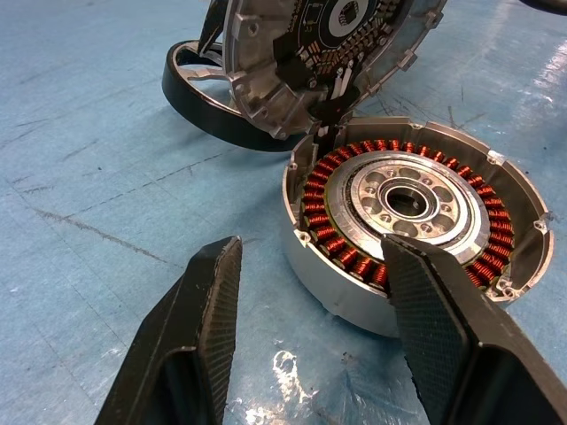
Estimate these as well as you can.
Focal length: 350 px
Input: From where this photo was taken, how far away is pixel <35, 358>? Round it. Tell me briefly.
Output: Roughly 0.11 metres.
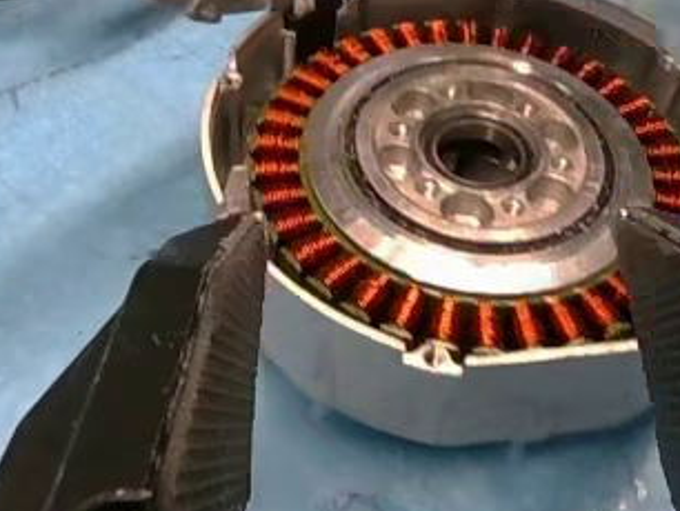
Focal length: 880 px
Input: From where this photo was taken, how far away is pixel <601, 272>? Round it. Tell me briefly.
Output: Roughly 0.14 metres.
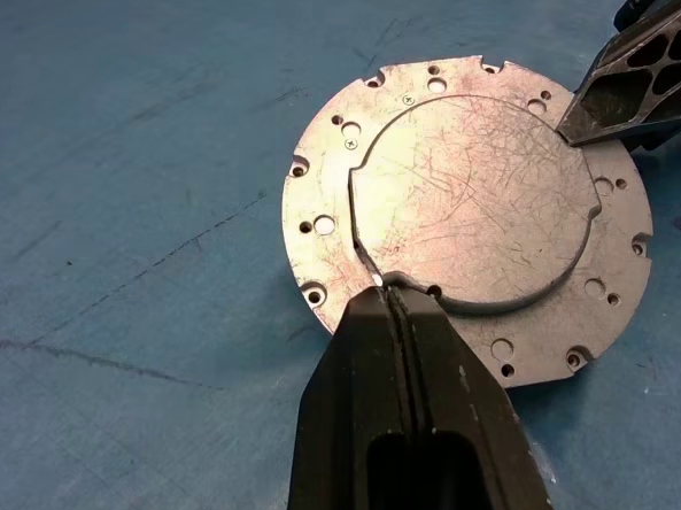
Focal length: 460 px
Input: From where this photo was taken, how far away is pixel <30, 304>? Round it. Tell me briefly.
Output: Roughly 0.15 metres.
